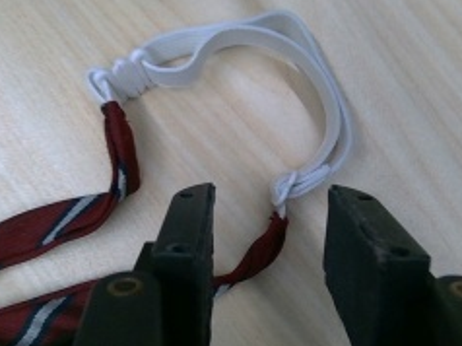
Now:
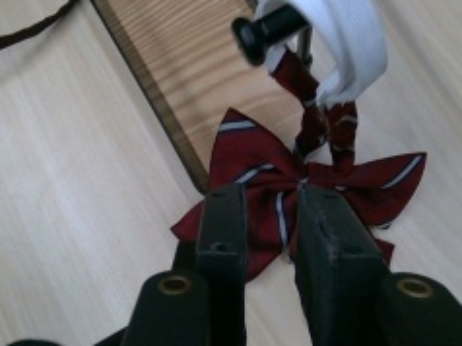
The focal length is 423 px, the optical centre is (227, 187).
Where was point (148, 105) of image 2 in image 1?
out of view
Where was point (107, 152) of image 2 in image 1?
out of view
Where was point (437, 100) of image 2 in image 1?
out of view
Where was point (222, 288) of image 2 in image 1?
on the gripper
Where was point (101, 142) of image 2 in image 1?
out of view
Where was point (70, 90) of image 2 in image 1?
out of view
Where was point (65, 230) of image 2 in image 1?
out of view
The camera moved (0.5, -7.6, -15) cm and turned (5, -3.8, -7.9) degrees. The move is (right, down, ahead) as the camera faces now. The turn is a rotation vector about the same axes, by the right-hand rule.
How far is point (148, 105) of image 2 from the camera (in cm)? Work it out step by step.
Same point in image 1: out of view, so can't triangulate
Estimated depth ≈ 30.6 cm
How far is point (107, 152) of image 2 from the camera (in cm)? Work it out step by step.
Same point in image 1: out of view, so can't triangulate
Estimated depth ≈ 30.3 cm
